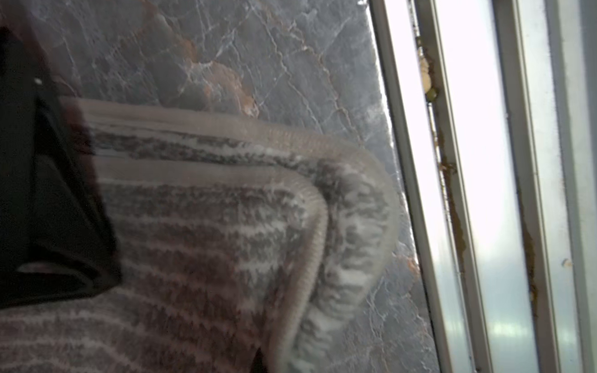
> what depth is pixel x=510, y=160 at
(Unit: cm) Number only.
13.3
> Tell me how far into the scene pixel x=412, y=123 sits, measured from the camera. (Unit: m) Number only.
0.129
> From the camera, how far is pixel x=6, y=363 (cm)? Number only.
14.0
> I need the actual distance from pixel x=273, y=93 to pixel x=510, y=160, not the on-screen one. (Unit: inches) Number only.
4.1
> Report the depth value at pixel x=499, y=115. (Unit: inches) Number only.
5.1
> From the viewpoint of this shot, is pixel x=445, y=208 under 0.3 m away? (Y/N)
Y.
